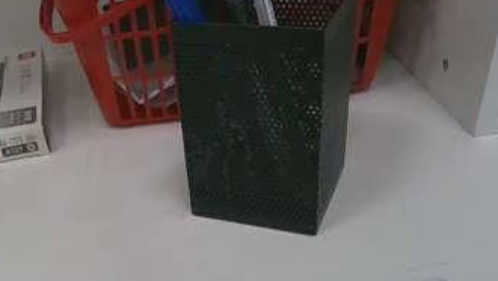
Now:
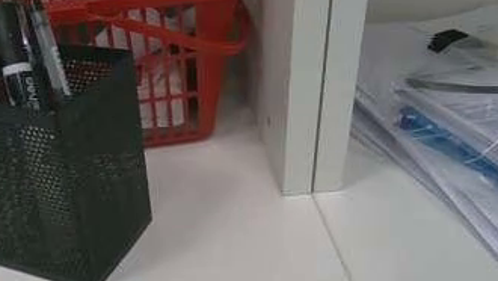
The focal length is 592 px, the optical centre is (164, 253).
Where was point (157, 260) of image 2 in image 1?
[367, 202]
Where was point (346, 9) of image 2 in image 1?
out of view
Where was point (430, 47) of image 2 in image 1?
out of view
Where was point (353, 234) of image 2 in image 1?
out of view
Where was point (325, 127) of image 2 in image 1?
out of view
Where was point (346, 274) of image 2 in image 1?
out of view
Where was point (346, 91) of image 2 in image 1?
out of view
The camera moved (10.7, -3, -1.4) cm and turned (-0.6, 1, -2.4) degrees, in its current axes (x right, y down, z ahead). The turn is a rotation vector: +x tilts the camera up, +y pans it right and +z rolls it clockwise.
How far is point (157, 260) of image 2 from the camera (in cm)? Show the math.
In image 1: (367, 202)
Lens distortion: small
Corrected for the turn = (367, 202) rotated by (0.6, -1, 2.4) degrees = (358, 204)
Shift in x = 358 - 157 = 201 px
Pixels from centre = 358 - 164 = 194 px
Depth = (focal length * move right - pixels from centre * move ahead) / shift = (592 * 10.7 - 194 * (-1.4)) / 201 = (6334.4 - (-271.6)) / 201 = 6606 / 201 = 32.9 cm
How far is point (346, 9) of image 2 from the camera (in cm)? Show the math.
In image 1: out of view, so can't triangulate
Depth by eye: about 29.2 cm
